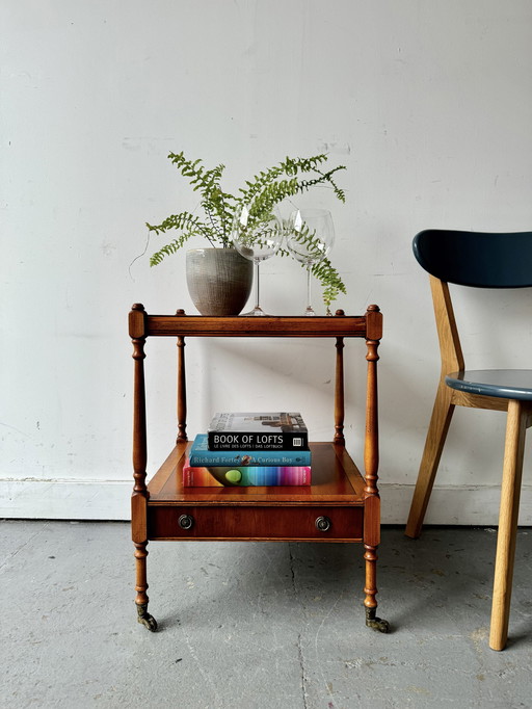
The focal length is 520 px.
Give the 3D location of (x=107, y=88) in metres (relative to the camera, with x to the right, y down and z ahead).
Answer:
(-0.44, -0.73, 1.42)

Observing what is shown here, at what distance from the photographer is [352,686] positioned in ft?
2.63

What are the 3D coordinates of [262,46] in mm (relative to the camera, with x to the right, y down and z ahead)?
(-10, -838, 1403)

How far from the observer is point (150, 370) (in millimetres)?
1470

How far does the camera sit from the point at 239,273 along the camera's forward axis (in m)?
1.05

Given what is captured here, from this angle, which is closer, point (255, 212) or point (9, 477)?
point (255, 212)

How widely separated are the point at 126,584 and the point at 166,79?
129cm

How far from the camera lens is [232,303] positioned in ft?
3.46

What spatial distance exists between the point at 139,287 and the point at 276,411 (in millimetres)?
523

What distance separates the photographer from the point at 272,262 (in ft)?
4.72

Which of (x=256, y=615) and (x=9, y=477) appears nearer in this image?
(x=256, y=615)

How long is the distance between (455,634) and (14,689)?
742 mm

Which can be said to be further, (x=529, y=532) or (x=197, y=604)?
(x=529, y=532)

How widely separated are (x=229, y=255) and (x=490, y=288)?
747 millimetres

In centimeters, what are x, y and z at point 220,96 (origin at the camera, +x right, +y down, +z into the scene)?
(-12, -71, 142)

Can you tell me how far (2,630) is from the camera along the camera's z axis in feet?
3.07

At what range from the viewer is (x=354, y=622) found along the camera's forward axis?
0.97m

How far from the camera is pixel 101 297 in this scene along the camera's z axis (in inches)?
57.3

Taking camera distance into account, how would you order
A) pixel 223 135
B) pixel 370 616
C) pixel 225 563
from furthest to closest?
1. pixel 223 135
2. pixel 225 563
3. pixel 370 616

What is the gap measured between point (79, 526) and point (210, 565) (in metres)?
0.45

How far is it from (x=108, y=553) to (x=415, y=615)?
0.72 metres

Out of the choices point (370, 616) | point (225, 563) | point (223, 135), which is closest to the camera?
point (370, 616)

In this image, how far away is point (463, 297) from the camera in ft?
4.72
